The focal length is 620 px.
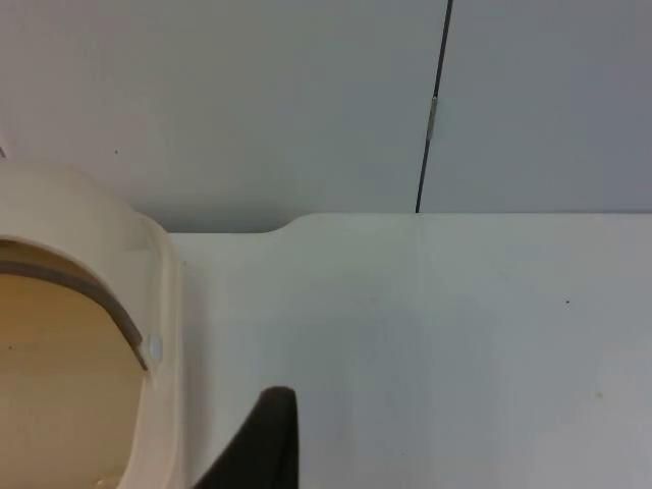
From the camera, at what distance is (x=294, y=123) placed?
55.5 centimetres

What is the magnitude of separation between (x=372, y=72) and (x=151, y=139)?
0.212 metres

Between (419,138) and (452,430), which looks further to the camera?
(419,138)

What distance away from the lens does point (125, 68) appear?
512 millimetres

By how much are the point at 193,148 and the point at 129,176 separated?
0.079 metres

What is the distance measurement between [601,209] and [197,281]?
1.374 feet

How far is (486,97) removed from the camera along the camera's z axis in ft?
1.736

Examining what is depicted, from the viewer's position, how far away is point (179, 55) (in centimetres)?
50.1

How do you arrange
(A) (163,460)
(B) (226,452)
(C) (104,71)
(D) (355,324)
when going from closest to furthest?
1. (B) (226,452)
2. (A) (163,460)
3. (C) (104,71)
4. (D) (355,324)

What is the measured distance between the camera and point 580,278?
597mm

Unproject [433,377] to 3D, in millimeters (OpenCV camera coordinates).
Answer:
(93, 98, 530)

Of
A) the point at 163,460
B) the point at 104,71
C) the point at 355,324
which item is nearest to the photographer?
the point at 163,460

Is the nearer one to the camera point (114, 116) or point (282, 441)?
point (282, 441)

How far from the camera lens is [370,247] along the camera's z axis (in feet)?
2.057

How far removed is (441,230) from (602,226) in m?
0.164

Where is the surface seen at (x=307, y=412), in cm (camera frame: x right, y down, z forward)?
(-1.5, 12.3, 51.0)

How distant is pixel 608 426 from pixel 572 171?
0.794ft

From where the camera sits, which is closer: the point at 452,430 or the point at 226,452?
the point at 226,452

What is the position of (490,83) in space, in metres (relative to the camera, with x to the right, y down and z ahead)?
(0.137, -0.149, 0.517)

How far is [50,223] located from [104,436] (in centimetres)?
24.5

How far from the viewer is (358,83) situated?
519 millimetres

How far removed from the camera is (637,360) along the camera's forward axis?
0.539 m

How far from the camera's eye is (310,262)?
0.614m
